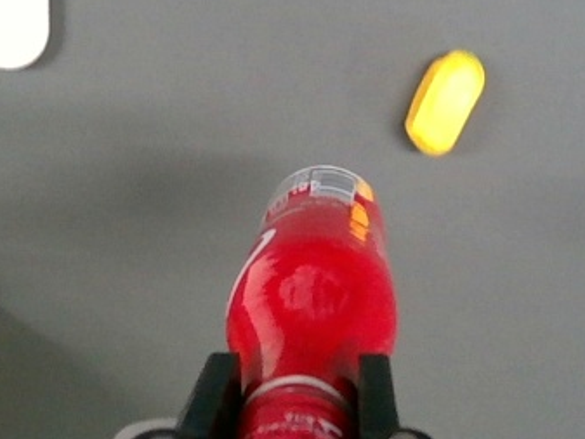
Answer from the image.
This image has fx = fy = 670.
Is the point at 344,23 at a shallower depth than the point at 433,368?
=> Yes.
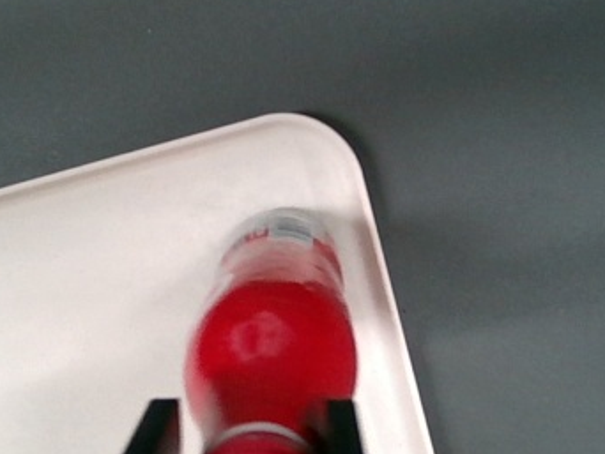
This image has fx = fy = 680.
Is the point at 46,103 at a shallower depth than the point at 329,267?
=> No.
